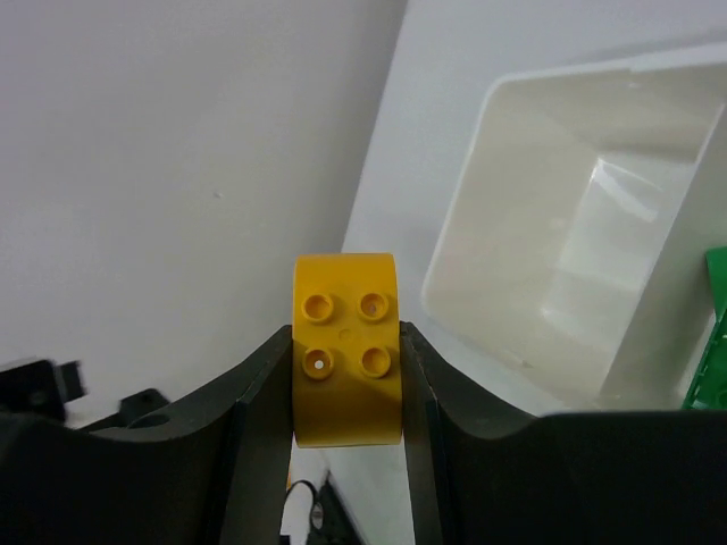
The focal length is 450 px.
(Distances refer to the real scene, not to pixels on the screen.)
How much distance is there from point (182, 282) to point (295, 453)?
29.3cm

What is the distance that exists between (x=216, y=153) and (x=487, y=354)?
19.17 inches

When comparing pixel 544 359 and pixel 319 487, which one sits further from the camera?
pixel 319 487

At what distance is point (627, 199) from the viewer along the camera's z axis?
0.855ft

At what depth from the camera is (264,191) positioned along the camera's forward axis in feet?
2.05

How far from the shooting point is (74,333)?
0.57m

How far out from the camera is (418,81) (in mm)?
505

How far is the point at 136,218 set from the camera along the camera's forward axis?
565 mm

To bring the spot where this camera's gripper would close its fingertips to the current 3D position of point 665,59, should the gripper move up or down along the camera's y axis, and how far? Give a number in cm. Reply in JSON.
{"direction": "up", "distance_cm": 9.7}

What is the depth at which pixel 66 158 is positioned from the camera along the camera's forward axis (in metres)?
0.51

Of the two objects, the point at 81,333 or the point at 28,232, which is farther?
the point at 81,333

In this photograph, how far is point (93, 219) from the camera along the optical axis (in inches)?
21.46

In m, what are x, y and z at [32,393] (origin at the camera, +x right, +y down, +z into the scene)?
(-0.185, 0.065, 0.246)

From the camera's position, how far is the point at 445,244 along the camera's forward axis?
0.869ft

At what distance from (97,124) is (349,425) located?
0.55 metres

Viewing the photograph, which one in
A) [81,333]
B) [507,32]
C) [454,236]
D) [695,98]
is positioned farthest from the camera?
[81,333]

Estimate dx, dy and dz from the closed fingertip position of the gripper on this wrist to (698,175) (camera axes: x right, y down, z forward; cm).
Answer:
(13.3, -5.8, 2.1)

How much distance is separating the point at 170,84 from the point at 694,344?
575 mm

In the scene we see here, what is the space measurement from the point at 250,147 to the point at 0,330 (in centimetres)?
37.8

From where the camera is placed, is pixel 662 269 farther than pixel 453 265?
No

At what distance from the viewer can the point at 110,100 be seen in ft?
1.70

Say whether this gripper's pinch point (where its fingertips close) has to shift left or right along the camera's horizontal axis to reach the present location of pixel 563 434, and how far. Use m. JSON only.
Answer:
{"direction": "right", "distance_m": 0.020}

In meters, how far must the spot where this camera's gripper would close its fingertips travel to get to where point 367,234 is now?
0.41

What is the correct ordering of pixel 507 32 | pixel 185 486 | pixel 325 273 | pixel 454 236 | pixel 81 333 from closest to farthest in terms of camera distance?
pixel 185 486 → pixel 325 273 → pixel 454 236 → pixel 507 32 → pixel 81 333

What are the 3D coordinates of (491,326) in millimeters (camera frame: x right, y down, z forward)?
(77, 31, 275)

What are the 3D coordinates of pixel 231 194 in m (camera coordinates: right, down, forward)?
(-0.182, -0.110, 0.607)

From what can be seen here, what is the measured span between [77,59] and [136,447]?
0.60 m
